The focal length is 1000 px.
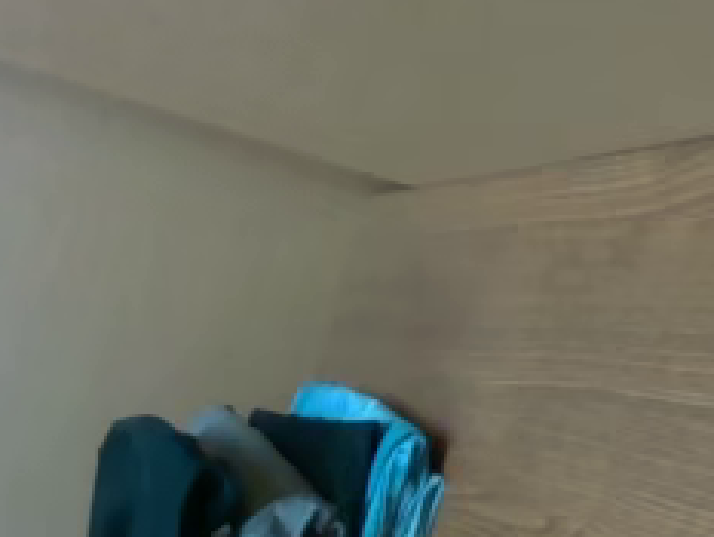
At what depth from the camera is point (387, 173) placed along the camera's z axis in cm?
94.9

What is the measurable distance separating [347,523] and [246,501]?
0.080 meters

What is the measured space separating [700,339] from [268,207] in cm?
58.6

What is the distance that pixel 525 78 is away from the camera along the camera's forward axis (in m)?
0.591

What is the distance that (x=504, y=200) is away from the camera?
82.2cm

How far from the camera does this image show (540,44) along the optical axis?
1.763ft

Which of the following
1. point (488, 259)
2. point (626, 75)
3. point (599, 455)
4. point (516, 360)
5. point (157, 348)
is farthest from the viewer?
point (157, 348)

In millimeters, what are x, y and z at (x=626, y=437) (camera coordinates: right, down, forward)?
(167, 104, 594)

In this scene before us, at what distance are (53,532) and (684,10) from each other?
31.21 inches

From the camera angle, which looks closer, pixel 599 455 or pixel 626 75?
pixel 626 75

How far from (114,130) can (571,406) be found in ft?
1.796

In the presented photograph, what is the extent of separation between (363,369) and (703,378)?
1.601 feet

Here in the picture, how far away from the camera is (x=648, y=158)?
0.656m

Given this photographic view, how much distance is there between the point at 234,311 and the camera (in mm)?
1050

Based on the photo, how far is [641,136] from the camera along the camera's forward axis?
63.0 cm

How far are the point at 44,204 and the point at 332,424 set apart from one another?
35.5 centimetres

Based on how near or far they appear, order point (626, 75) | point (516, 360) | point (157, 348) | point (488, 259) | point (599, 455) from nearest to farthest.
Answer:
point (626, 75) < point (599, 455) < point (516, 360) < point (488, 259) < point (157, 348)

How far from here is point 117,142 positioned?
3.280 ft

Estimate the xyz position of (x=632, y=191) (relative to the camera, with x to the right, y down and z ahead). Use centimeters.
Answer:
(18.7, -5.2, 66.1)

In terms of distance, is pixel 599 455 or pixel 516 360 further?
pixel 516 360

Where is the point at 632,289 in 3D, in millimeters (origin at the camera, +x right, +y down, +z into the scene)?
(179, 13, 630)

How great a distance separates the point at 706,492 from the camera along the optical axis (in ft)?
1.694
